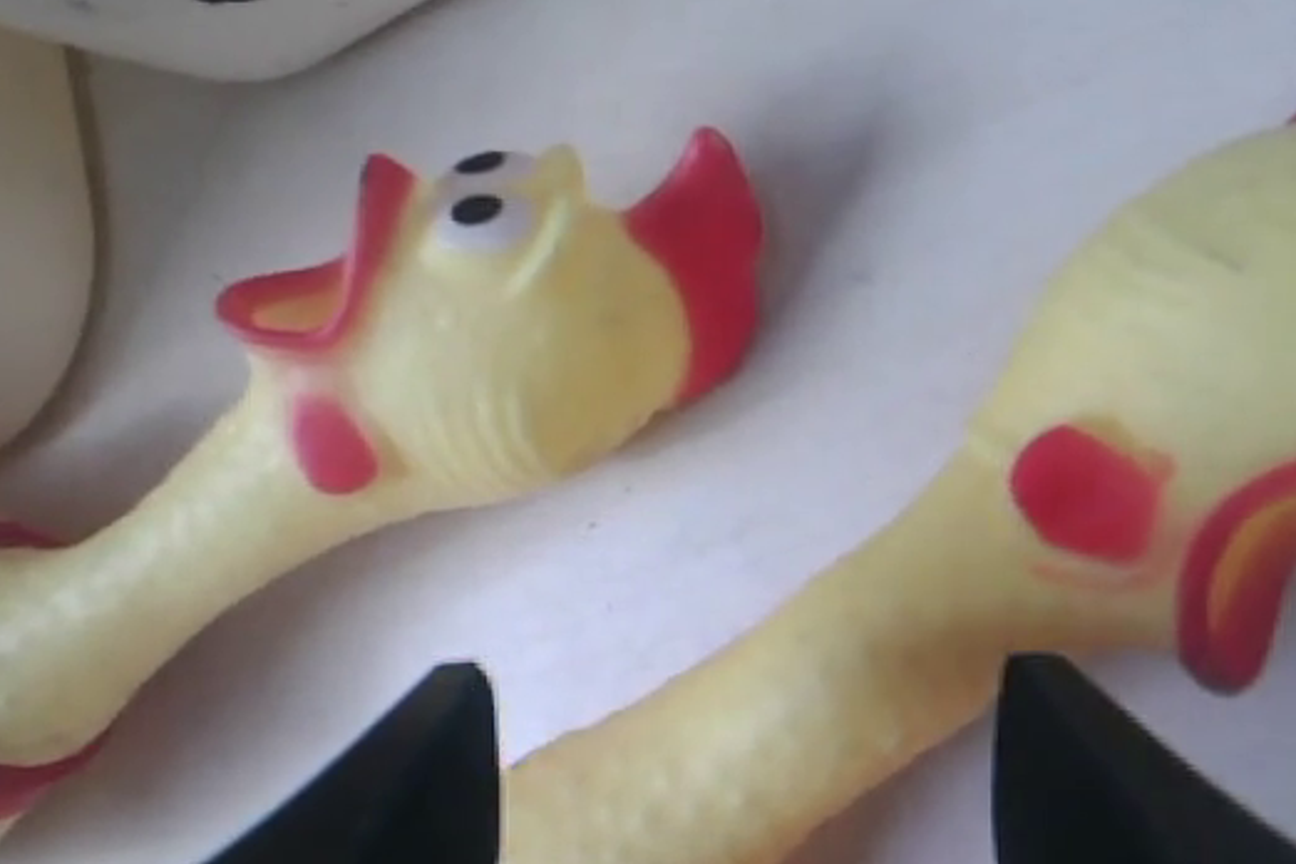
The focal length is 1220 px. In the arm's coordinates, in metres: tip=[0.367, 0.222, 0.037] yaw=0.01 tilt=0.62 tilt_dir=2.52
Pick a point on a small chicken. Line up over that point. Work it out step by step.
Small chicken: at (1287, 353)
Going straight down, the gripper lands at: (836, 699)
Error right in the image: about 0.045 m
Error up in the image: about 0.040 m
Image right, in the arm's axes = (cos(yaw), sin(yaw)) = (cos(0.01), sin(0.01)) = (1.000, 0.010)
Image up, in the arm's axes = (-sin(yaw), cos(yaw)) = (-0.010, 1.000)
Move = error right * image right + error up * image up = 0.045 * (1.000, 0.010) + 0.040 * (-0.010, 1.000) = (0.045, 0.040) m
Goal = tip + move = (0.367, 0.222) + (0.045, 0.040) = (0.412, 0.262) m
Length of the move = sqrt(0.045^2 + 0.040^2) = 0.060 m
Lined up to begin with (within 0.02 m)? 0.060 >= 0.02, so no
